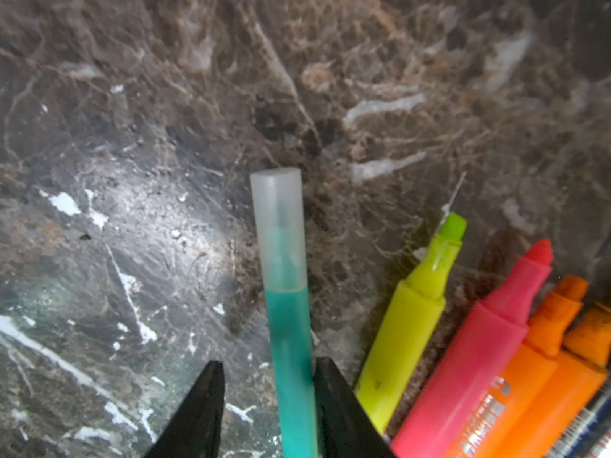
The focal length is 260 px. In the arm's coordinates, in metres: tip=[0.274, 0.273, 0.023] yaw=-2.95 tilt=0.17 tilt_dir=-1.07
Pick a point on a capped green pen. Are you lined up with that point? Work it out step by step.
Capped green pen: at (289, 325)
Where the gripper would land: (269, 372)
Error right in the picture ≈ 0.007 m
Error up in the picture ≈ 0.021 m
Picture right, in the arm's axes = (cos(yaw), sin(yaw)) = (cos(-2.95), sin(-2.95)) = (-0.982, -0.190)
Picture up, in the arm's axes = (-sin(yaw), cos(yaw)) = (0.190, -0.982)
Move = error right · picture right + error up · picture up = 0.007 · (-0.982, -0.190) + 0.021 · (0.190, -0.982) = (-0.003, -0.022) m
Target = tip + move = (0.274, 0.273) + (-0.003, -0.022) = (0.271, 0.251) m
Distance to move = √((-0.003)² + (-0.022)²) = 0.022 m
Lined up (within 0.02 m)? 0.022 ≥ 0.02, so no
